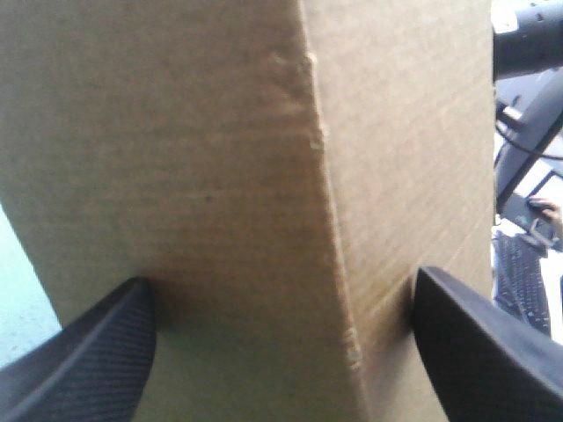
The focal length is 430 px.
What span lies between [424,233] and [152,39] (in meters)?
0.09

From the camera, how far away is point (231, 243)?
9.9cm

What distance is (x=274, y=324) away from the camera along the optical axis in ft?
0.34

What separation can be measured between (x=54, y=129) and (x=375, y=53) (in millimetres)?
82

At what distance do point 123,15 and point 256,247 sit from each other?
0.06 meters

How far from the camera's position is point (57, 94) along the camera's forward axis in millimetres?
108

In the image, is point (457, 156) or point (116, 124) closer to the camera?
point (116, 124)

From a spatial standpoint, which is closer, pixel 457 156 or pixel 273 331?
pixel 273 331

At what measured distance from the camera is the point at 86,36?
0.10 metres

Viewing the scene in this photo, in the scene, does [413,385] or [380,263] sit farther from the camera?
[413,385]

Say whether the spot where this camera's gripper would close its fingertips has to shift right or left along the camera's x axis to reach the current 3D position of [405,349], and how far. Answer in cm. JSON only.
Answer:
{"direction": "right", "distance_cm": 3.4}

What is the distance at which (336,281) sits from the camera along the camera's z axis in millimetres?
91

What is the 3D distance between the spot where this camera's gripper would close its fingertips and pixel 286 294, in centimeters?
2.4

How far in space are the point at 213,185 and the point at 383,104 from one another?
0.04 m

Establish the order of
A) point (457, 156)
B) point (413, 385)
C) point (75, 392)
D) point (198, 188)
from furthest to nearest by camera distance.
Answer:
point (457, 156)
point (413, 385)
point (198, 188)
point (75, 392)

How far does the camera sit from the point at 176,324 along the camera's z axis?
11.9cm

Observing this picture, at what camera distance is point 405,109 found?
114 mm

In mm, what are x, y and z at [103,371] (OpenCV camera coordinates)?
(-35, 37, 89)

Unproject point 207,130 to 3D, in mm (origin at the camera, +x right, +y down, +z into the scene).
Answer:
(-15, -12, 91)

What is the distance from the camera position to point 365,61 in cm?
9.4

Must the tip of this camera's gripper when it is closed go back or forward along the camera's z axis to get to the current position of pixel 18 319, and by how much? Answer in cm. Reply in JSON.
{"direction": "forward", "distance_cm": 32.3}

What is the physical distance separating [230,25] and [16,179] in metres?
0.09

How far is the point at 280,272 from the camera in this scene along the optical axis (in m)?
0.10

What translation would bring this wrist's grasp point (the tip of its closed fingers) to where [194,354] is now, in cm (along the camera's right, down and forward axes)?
(-2.5, 1.4, 0.1)

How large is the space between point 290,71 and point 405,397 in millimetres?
99

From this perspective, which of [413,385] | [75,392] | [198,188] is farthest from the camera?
[413,385]

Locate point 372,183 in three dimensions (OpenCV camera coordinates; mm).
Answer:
(22, -1, 100)
